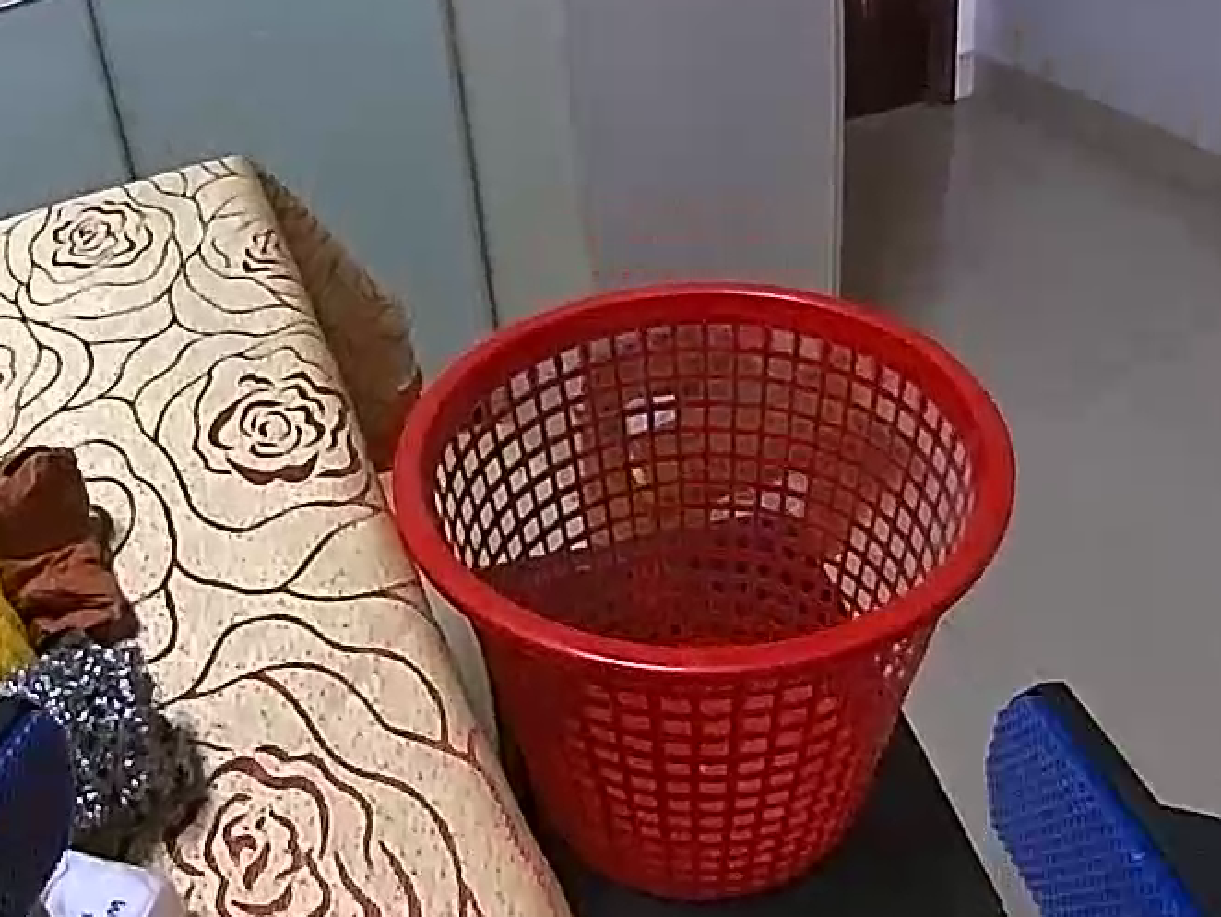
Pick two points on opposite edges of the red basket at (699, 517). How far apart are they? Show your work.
True size ≈ 18.9 cm
Opposite edges: (409, 420), (908, 680)
Apparent size = √((908 − 409)² + (680 − 420)²) = 563 px
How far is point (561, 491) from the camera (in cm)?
47.8
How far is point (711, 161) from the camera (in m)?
1.136
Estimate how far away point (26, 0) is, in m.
1.008
